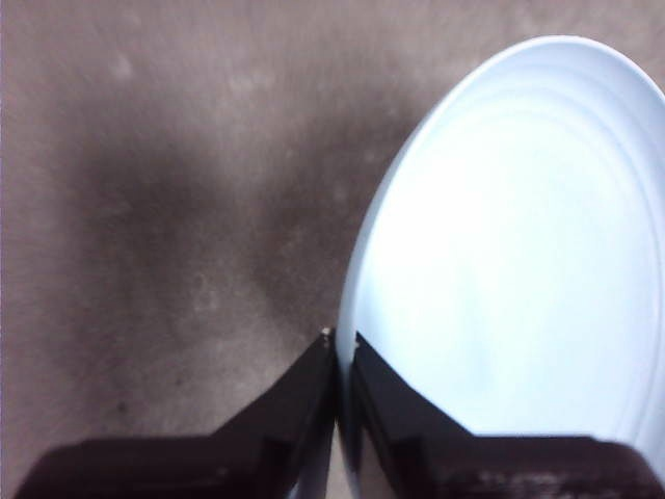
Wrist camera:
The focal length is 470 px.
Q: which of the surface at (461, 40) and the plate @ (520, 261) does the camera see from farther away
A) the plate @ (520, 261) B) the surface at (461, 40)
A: B)
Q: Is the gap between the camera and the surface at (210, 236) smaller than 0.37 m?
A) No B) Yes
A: B)
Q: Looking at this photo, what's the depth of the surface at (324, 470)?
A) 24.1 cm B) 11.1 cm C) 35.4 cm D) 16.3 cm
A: B)
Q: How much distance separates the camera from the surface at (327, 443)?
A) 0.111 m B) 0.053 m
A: A)
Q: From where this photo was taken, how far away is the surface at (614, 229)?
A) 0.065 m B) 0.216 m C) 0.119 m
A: B)
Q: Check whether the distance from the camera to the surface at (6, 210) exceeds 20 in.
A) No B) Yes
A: A)
